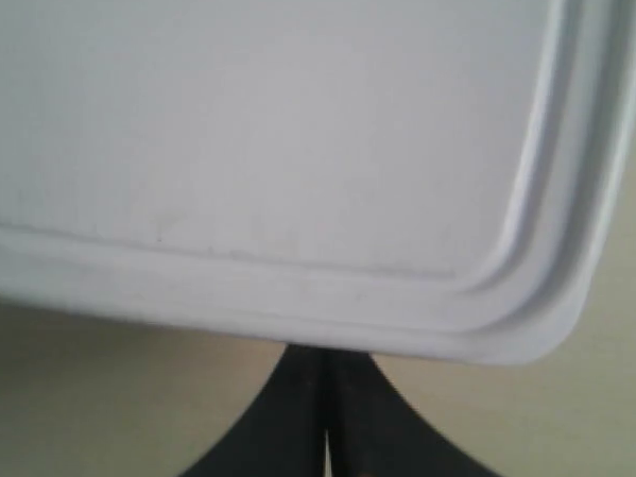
range to the spot at pixel (194, 411): 6.8 inches
the spot at pixel (547, 387) depth from viewpoint: 6.1 inches
the spot at pixel (209, 437) range from camera: 6.8 inches
the spot at pixel (96, 407) range from camera: 7.0 inches
the spot at pixel (3, 403) z-depth: 7.3 inches
